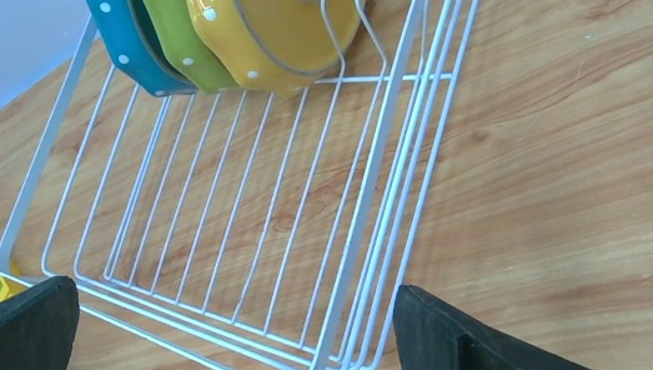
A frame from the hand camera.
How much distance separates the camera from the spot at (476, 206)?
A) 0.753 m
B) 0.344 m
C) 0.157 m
B
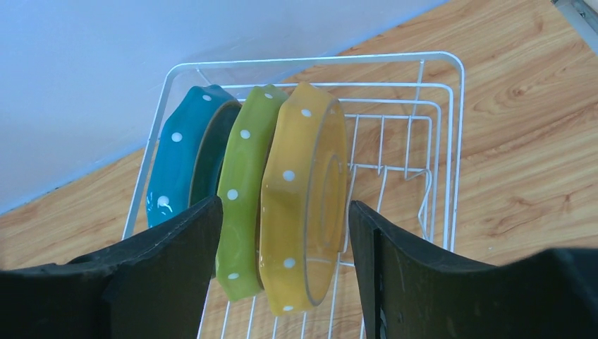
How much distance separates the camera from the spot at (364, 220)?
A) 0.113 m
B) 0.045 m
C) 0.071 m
A
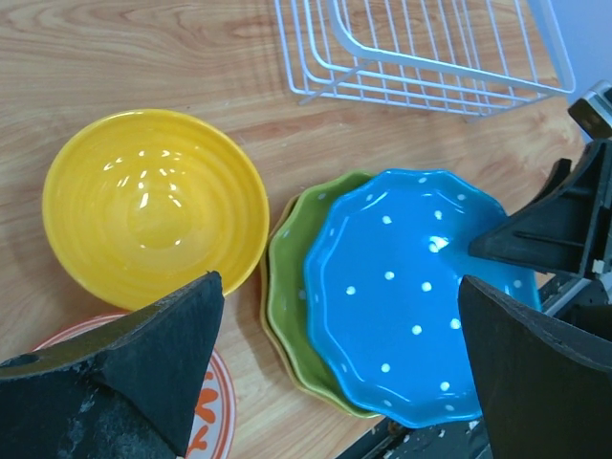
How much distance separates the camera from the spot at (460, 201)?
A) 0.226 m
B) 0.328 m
B
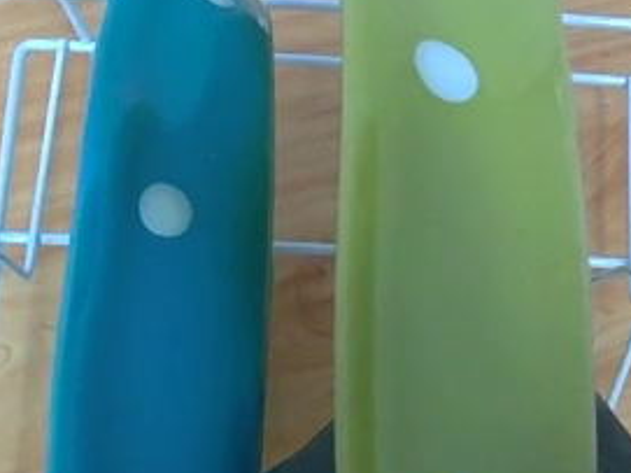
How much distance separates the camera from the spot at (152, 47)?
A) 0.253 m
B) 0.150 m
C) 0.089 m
B
